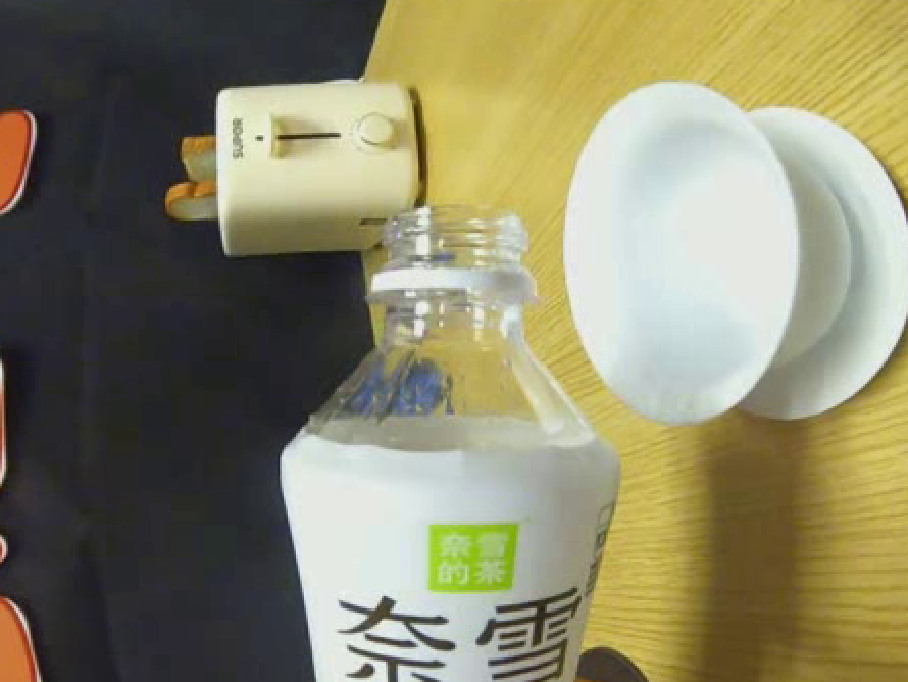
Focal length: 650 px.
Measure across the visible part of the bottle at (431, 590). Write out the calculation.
Physical span ≈ 4.8 cm
Edges: (299, 566), (584, 618)
Apparent span = √((584 - 299)² + (618 - 566)²) = 290 px
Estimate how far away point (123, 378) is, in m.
0.574
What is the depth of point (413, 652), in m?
0.095
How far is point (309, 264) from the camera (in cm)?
67.4
